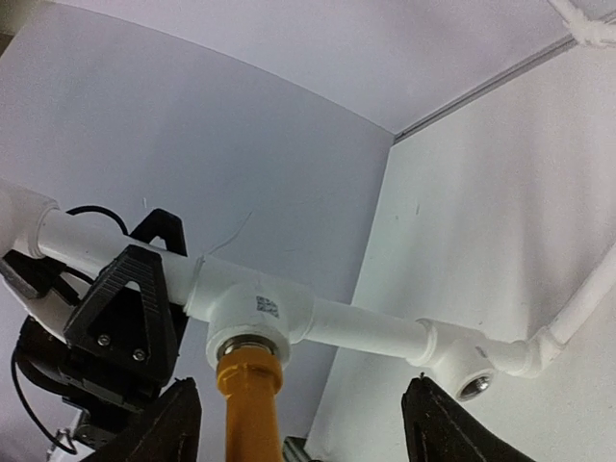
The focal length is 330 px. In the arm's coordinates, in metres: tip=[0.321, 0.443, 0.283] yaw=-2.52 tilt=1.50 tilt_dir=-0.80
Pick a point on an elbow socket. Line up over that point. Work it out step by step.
Elbow socket: pixel (471, 373)
Where the gripper would land: (605, 411)
Error right in the picture ≈ -0.025 m
Error up in the picture ≈ 0.045 m
Picture right, in the arm's axes = (cos(yaw), sin(yaw)) = (cos(-2.52), sin(-2.52)) = (-0.813, -0.582)
Picture up, in the arm's axes = (-sin(yaw), cos(yaw)) = (0.582, -0.813)
Move = error right * picture right + error up * picture up = -0.025 * (-0.813, -0.582) + 0.045 * (0.582, -0.813) = (0.047, -0.022) m
Target = tip + move = (0.321, 0.443) + (0.047, -0.022) = (0.368, 0.421) m
Distance to move = sqrt(0.047^2 + (-0.022)^2) = 0.052 m
Lined up to begin with (within 0.02 m)? 0.052 >= 0.02, so no
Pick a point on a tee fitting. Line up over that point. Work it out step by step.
Tee fitting: pixel (253, 317)
Where the gripper would land: (605, 411)
Error right in the picture ≈ -0.025 m
Error up in the picture ≈ 0.046 m
Picture right, in the arm's axes = (cos(yaw), sin(yaw)) = (cos(-2.52), sin(-2.52)) = (-0.813, -0.582)
Picture up, in the arm's axes = (-sin(yaw), cos(yaw)) = (0.582, -0.813)
Move = error right * picture right + error up * picture up = -0.025 * (-0.813, -0.582) + 0.046 * (0.582, -0.813) = (0.047, -0.023) m
Target = tip + move = (0.321, 0.443) + (0.047, -0.023) = (0.368, 0.420) m
Distance to move = sqrt(0.047^2 + (-0.023)^2) = 0.052 m
Lined up to begin with (within 0.02 m)? 0.052 >= 0.02, so no
